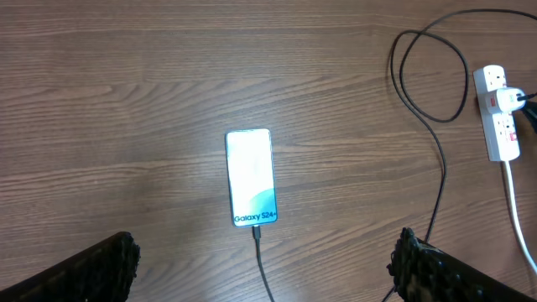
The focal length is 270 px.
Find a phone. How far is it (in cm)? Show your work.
Position in the image: (248, 146)
Endpoints: (247, 130), (255, 224)
Span in pixels = √((255 - 247)² + (224 - 130)²) = 94 px
Real span ≈ 15.5 cm
Distance = focal length × real span / span in pixels = 270 × 15.5 / 94 = 44.5 cm
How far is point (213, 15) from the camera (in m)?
0.47
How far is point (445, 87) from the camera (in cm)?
57.6
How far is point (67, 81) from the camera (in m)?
0.41
